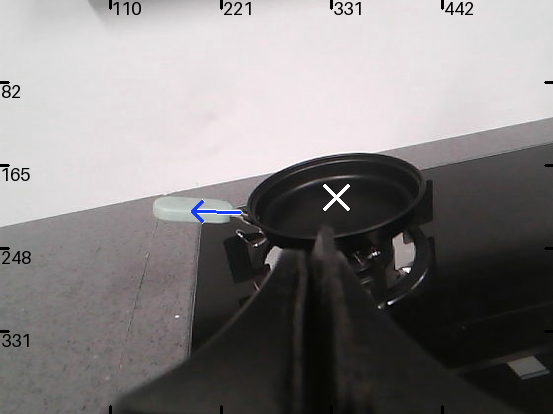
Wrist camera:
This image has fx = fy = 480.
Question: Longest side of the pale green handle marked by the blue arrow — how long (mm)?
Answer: Measured along its longest side, the pale green handle marked by the blue arrow is about 66 mm.

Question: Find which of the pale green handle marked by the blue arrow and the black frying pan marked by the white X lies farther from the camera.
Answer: Depth comparison of the pale green handle marked by the blue arrow and the black frying pan marked by the white X: the farther is the black frying pan.

